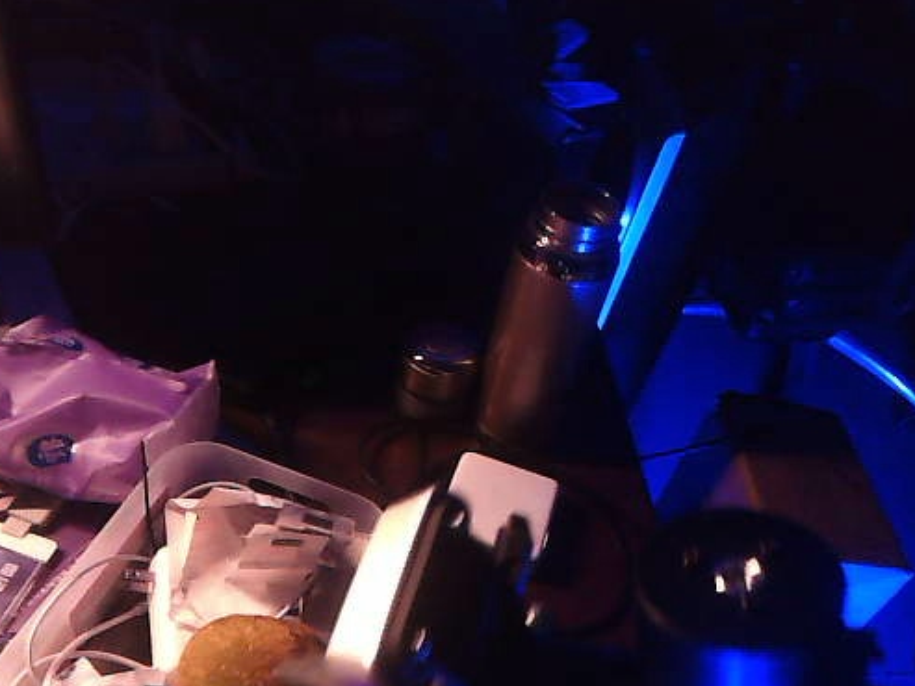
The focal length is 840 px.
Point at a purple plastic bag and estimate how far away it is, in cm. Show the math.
Position in the image: (58, 414)
Edges: (64, 495), (104, 346)
Size in pixels = √((104 − 64)² + (495 − 346)²) = 154 px
True size ≈ 9.9 cm
Depth = focal length × true size / size in pixels = 840 × 9.9 / 154 = 54.0 cm
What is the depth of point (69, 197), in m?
0.776
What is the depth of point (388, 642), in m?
0.271
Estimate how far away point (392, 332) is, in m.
0.756
